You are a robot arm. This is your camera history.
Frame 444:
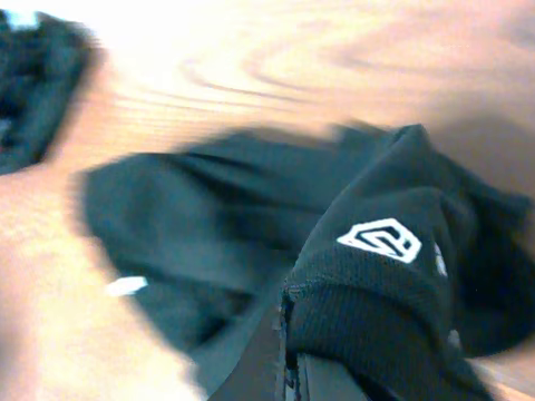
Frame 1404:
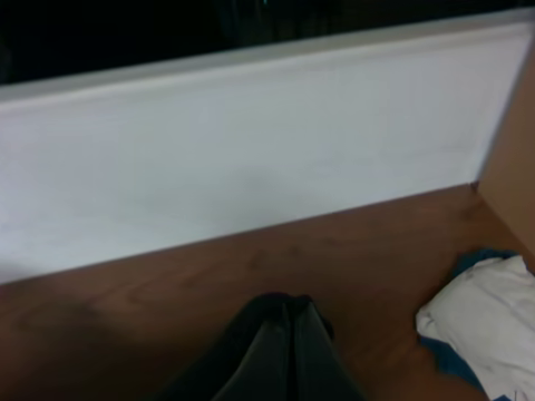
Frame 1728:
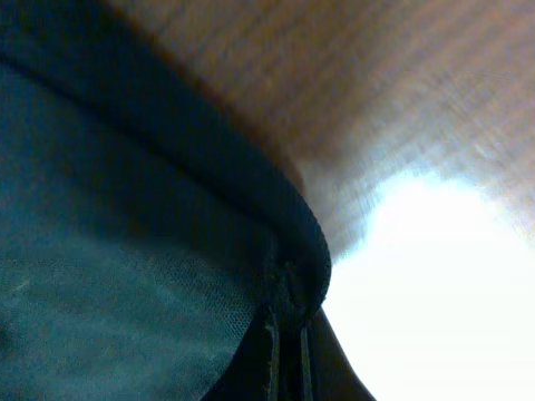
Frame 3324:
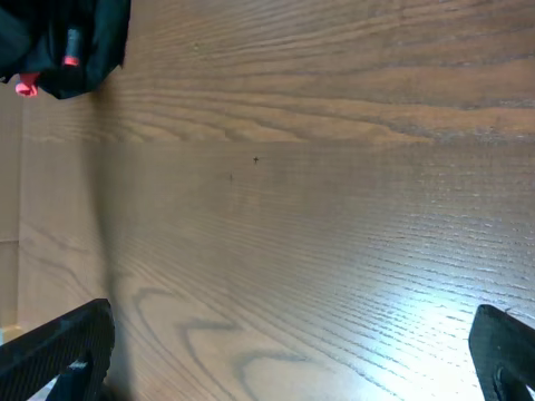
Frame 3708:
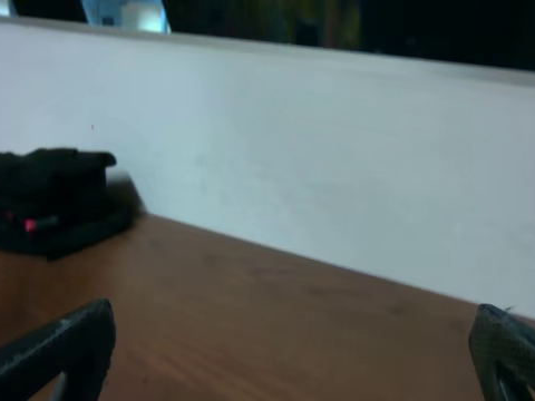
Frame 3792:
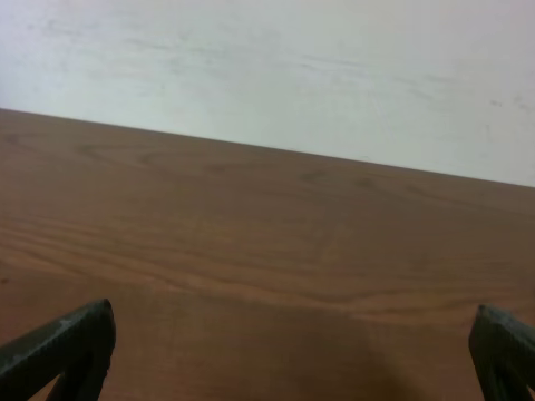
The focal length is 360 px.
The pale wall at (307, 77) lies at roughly fifty-six centimetres from the camera.
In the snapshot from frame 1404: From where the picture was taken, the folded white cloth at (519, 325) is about fifty-two centimetres away.
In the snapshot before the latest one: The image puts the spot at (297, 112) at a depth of sixty-three centimetres.
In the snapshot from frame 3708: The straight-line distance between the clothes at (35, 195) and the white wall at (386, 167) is fifty-seven centimetres.
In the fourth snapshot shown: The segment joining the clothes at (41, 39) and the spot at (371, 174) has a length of forty-eight centimetres.
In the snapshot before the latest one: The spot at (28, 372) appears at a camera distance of seven centimetres.
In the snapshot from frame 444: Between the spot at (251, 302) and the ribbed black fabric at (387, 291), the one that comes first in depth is the ribbed black fabric at (387, 291).
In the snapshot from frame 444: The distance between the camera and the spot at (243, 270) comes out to twenty-eight centimetres.
